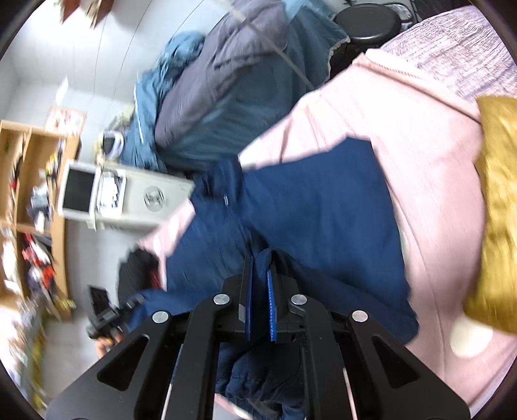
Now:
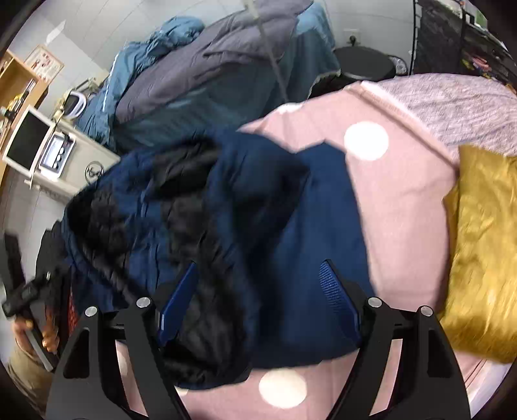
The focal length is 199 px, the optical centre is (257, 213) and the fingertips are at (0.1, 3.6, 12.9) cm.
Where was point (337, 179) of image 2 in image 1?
[365, 170]
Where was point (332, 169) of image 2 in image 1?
[359, 162]
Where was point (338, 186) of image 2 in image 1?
[367, 178]
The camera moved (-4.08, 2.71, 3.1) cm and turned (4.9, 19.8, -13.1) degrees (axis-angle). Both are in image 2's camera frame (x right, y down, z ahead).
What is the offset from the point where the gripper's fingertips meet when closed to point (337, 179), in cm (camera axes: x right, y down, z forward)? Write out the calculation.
Same point in image 1: (365, 170)
Lens distortion: too large to triangulate
Depth by eye ≈ 23.0 cm
Right of the camera ≈ 9.9 cm
Down from the camera ≈ -4.2 cm
Offset = (right, down, depth) − fingertips = (9.9, -4.2, 23.0) − (0.1, 3.6, 12.9) = (9.8, -7.8, 10.1) cm
If I closed now, would that point be between the fingertips? no
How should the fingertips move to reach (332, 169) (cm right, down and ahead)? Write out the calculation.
Same point in image 1: (359, 162)
Lens distortion: too large to triangulate
Depth by eye ≈ 23.4 cm
Right of the camera ≈ 9.4 cm
Down from the camera ≈ -5.5 cm
Offset = (right, down, depth) − fingertips = (9.4, -5.5, 23.4) − (0.1, 3.6, 12.9) = (9.3, -9.1, 10.5) cm
If I closed now, would that point be between the fingertips? no
